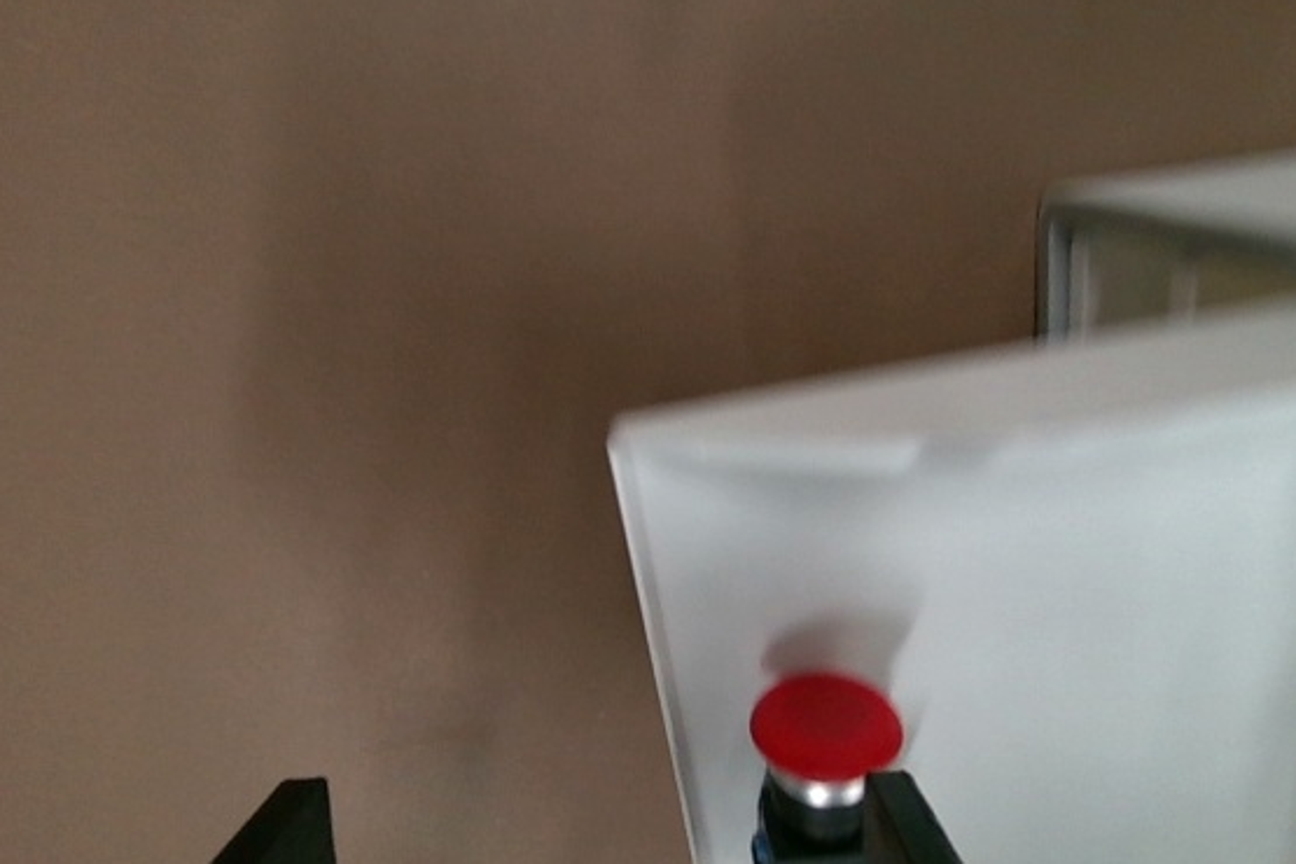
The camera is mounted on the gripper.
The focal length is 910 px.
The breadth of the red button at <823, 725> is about 3.9cm.
